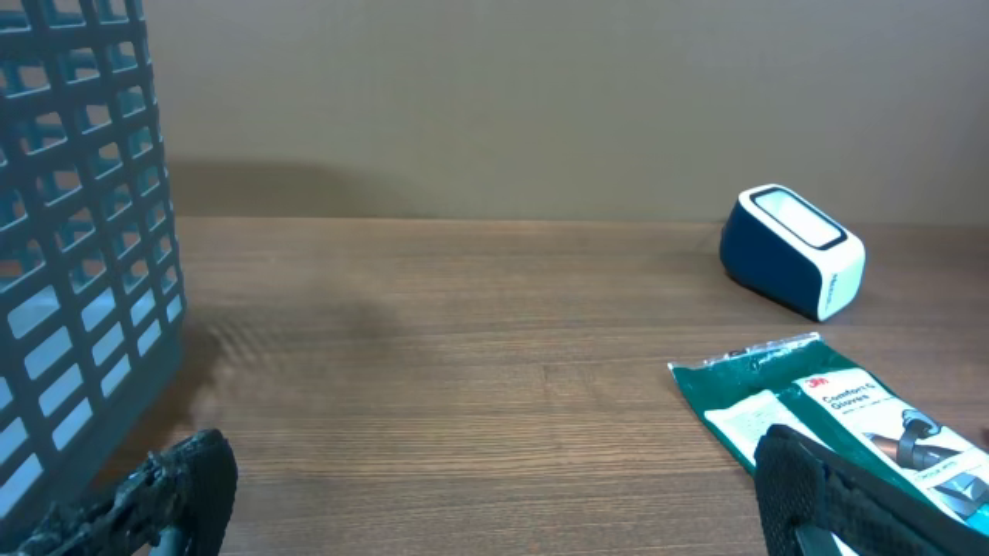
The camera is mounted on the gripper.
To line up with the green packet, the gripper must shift right.
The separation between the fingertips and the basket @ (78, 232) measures 26.5 centimeters.
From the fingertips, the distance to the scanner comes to 44.6 centimeters.
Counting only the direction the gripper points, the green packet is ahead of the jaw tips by 18.8 centimeters.
